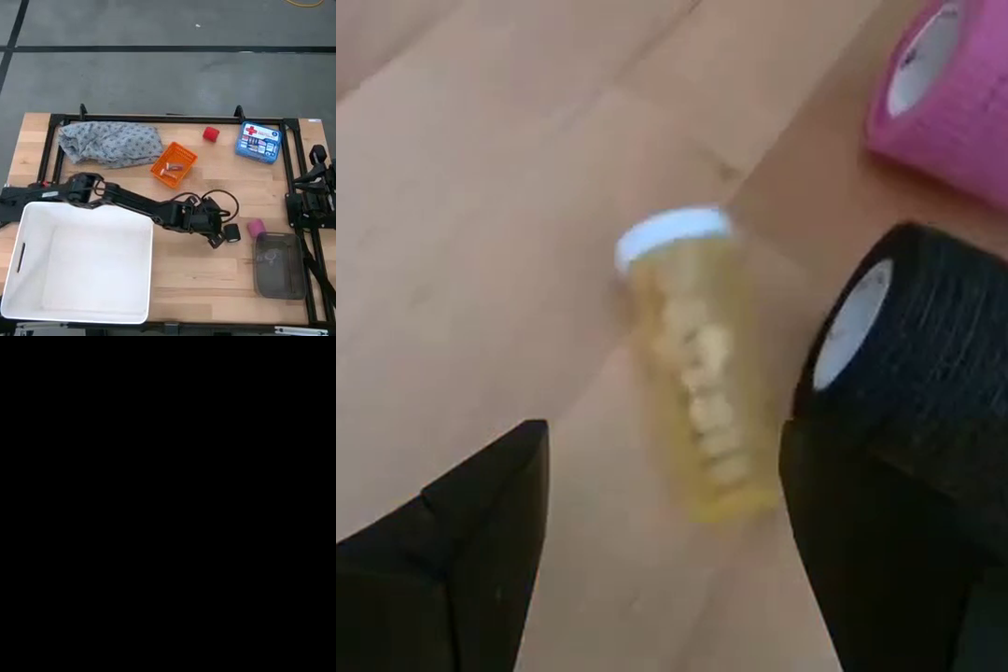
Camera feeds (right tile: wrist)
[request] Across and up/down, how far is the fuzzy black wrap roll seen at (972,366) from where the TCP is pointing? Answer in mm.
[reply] 61 to the right and 11 up
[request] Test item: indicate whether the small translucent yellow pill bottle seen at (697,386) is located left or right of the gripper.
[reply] right
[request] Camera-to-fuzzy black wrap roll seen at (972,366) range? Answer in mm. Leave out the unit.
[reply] 116
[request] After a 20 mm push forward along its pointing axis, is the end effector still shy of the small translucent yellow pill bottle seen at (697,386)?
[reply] yes
